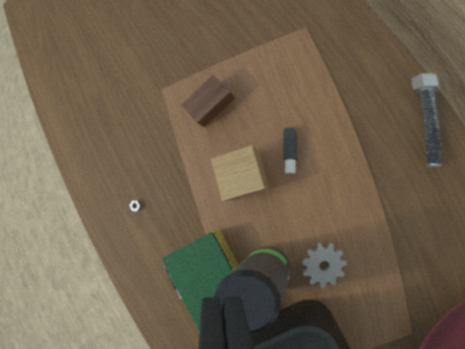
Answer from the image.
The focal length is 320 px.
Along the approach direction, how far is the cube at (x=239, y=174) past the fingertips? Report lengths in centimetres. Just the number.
22.0
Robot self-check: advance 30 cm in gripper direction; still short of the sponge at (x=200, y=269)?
Nope.
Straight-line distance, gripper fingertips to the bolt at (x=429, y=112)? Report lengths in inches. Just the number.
12.8
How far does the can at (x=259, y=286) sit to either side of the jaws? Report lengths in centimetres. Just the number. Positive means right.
4.1
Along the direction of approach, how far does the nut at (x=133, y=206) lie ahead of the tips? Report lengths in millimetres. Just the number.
285
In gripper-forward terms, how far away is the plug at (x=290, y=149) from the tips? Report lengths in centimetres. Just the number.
24.5
